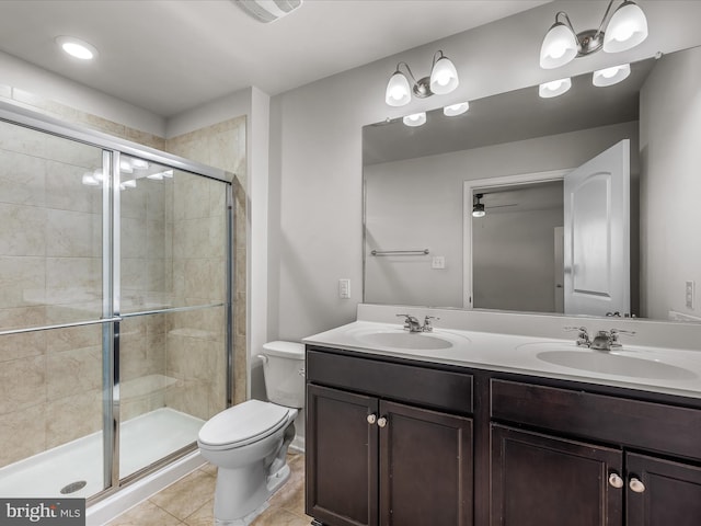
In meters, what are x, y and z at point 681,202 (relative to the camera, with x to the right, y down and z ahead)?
(1.31, -0.24, 1.34)

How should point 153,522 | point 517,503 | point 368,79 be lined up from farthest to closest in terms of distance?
point 368,79 > point 153,522 > point 517,503

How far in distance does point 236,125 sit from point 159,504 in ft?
7.61

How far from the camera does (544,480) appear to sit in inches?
42.7

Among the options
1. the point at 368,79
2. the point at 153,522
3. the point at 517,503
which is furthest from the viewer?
the point at 368,79

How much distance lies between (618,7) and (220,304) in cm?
262

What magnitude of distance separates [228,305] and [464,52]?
2119 millimetres

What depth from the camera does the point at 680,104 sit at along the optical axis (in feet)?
4.45

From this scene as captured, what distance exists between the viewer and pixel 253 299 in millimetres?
2299

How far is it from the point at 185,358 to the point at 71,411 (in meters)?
0.67

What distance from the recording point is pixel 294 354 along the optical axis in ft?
6.71

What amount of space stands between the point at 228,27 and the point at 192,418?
2.44 metres

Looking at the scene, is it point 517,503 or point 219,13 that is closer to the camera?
point 517,503

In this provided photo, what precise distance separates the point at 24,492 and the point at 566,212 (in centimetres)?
300

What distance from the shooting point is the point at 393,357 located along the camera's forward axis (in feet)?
4.43

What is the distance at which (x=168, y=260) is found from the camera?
2.26 metres

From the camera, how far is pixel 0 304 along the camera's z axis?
173cm

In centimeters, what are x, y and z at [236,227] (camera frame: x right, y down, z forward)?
(-81, -25, 237)

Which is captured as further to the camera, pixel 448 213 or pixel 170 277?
pixel 170 277

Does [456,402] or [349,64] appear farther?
[349,64]

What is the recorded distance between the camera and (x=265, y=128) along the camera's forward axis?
241 cm

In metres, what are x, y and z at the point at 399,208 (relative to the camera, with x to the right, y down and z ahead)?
(0.28, -0.31, 1.95)

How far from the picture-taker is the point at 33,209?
1792 mm
